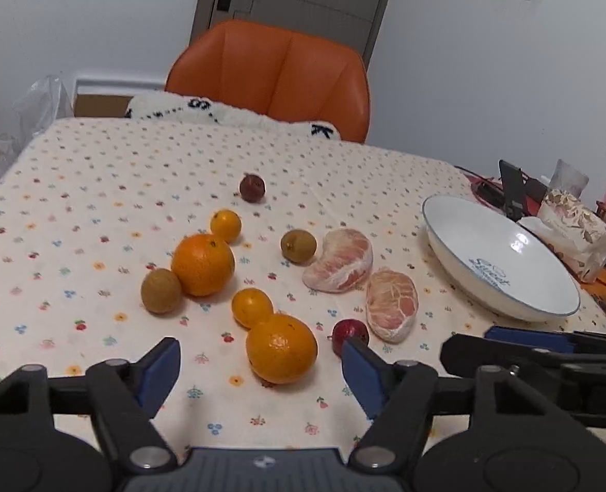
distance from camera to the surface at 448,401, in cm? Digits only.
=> 9.0
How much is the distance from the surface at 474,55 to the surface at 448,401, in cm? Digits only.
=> 142.9
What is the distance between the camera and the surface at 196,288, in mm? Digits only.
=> 228
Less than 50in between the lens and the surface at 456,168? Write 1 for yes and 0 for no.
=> 1
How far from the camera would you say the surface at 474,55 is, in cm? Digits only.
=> 116.9
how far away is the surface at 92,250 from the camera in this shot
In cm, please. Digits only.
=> 24.3
